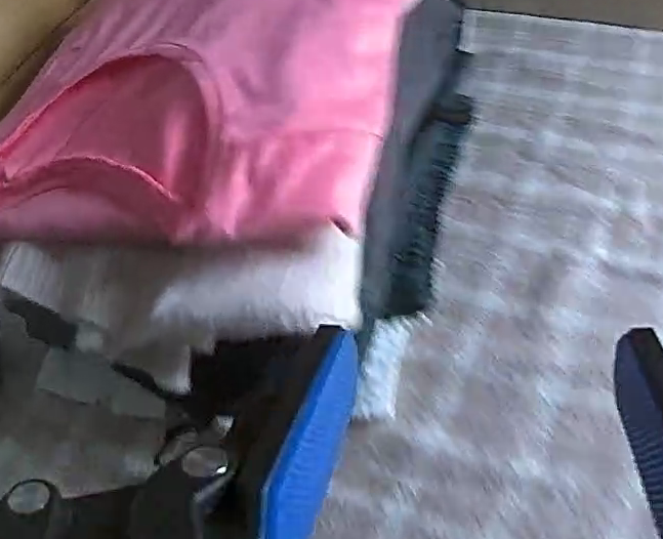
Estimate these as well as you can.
more remote of the point at (127, 140) and the point at (494, 7) = The point at (494, 7)
the point at (147, 433) range from camera = 359 mm
camera depth of the point at (97, 520) = 80 mm
